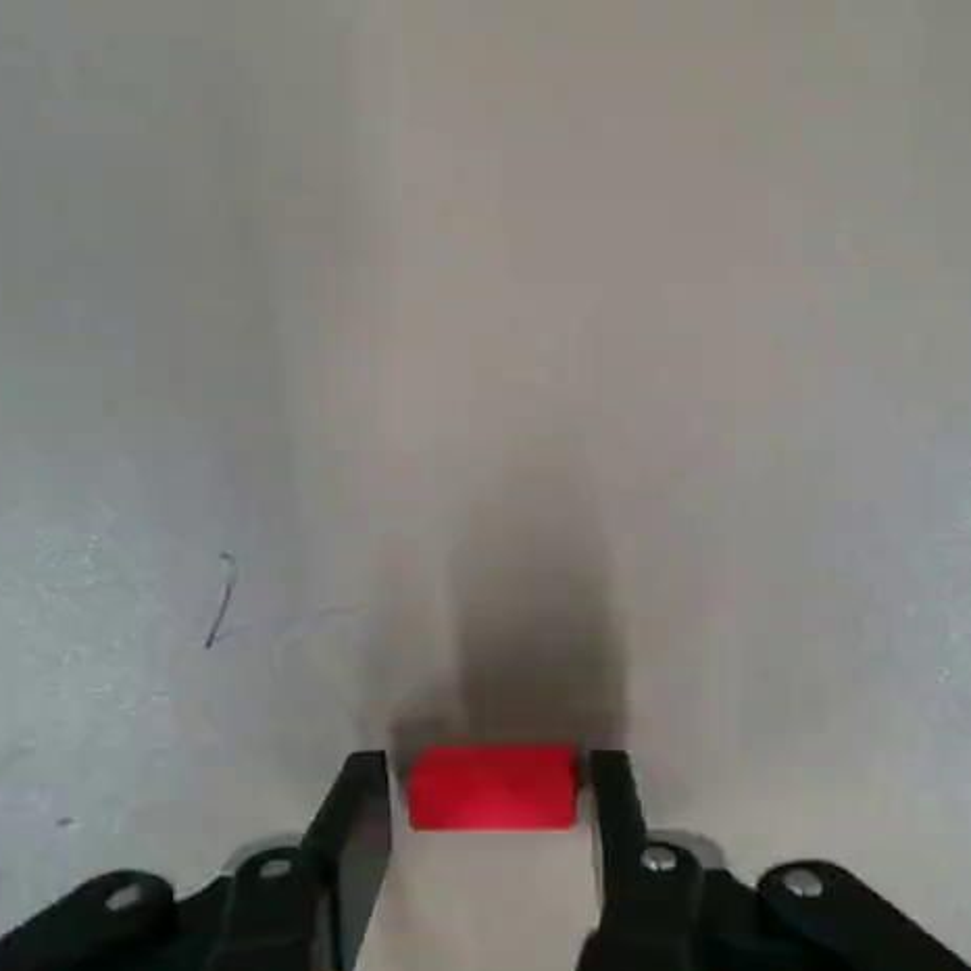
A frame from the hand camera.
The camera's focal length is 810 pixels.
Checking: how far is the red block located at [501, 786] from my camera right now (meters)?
0.149 meters.

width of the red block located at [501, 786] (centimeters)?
1.5 centimeters wide.

